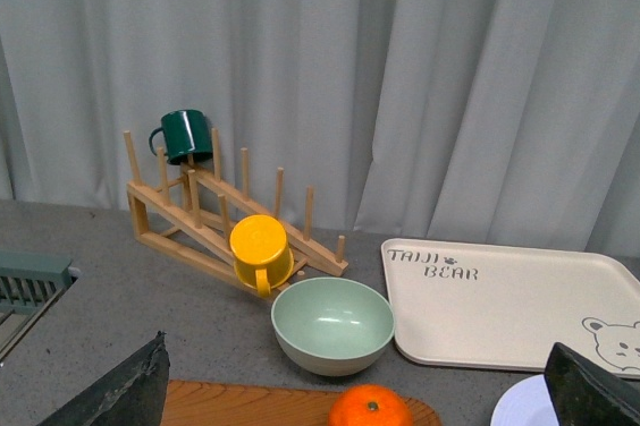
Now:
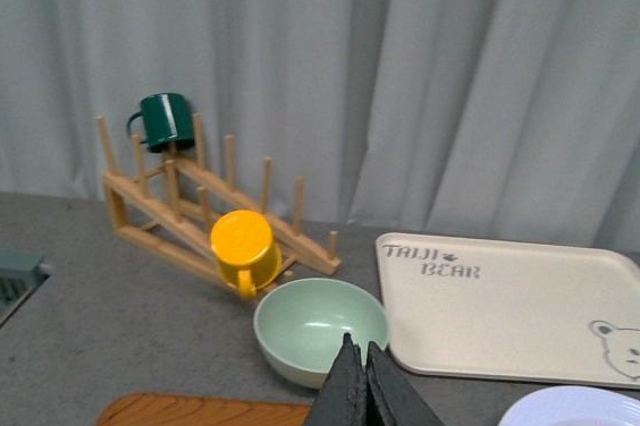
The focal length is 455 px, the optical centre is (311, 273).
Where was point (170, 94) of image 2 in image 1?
[189, 111]
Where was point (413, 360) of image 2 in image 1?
[417, 352]
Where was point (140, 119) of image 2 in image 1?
[161, 134]
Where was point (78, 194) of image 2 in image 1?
[101, 203]
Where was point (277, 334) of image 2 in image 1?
[292, 328]
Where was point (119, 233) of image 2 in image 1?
[141, 239]
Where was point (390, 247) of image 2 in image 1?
[394, 252]
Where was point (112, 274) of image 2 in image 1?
[136, 276]
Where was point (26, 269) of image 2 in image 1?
[56, 271]
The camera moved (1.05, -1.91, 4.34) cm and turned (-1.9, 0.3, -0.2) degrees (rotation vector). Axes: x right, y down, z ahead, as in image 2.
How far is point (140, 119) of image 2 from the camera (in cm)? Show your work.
Match in image 1: (161, 134)
Lens distortion: small
With the camera's turn undone = (161, 134) rotated by (1.9, -0.3, 0.2) degrees = (157, 117)
Shift in x = 157 - 140 = 17 px
Pixels from centre = 157 - 311 = -154 px
Depth = (focal length * move right - pixels from centre * move ahead) / shift = (455 * 1.05 - (-154) * 4.34) / 17 = (477.75 - (-668.36)) / 17 = 1146.11 / 17 = 67.4 cm
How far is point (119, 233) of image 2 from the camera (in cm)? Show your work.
Match in image 1: (141, 239)
Lens distortion: small
With the camera's turn undone = (141, 239) rotated by (1.9, -0.3, 0.2) degrees = (138, 223)
Shift in x = 138 - 119 = 19 px
Pixels from centre = 138 - 311 = -173 px
Depth = (focal length * move right - pixels from centre * move ahead) / shift = (455 * 1.05 - (-173) * 4.34) / 19 = (477.75 - (-750.82)) / 19 = 1228.57 / 19 = 64.7 cm
